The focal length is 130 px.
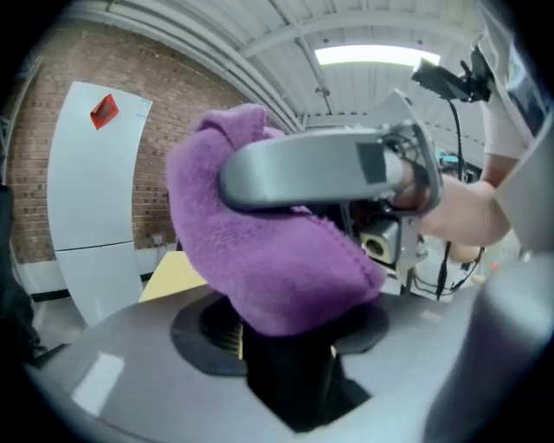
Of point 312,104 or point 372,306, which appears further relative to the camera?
point 312,104

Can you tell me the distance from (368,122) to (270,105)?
5.629 feet

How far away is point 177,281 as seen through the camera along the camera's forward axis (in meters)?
0.337

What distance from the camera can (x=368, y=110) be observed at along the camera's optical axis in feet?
5.240

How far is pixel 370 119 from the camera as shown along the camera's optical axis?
1.708 metres

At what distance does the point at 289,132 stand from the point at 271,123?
55.6 cm

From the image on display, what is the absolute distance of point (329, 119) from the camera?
208.9 cm

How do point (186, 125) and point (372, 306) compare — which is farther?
point (186, 125)

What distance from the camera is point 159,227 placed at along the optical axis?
1.066m

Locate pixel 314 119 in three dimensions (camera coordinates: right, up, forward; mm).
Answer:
(727, 1974, 2241)

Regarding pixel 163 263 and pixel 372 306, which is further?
pixel 163 263

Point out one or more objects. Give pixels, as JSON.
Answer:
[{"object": "ceiling strip light", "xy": [372, 55]}]

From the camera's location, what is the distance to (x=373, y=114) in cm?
164.9

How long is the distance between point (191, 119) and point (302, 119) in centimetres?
211.2

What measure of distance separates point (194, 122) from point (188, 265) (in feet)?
4.884

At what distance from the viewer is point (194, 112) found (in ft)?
3.399

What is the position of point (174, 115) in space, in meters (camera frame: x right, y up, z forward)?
(-1.035, 1.007, 0.883)

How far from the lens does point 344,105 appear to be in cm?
171.0
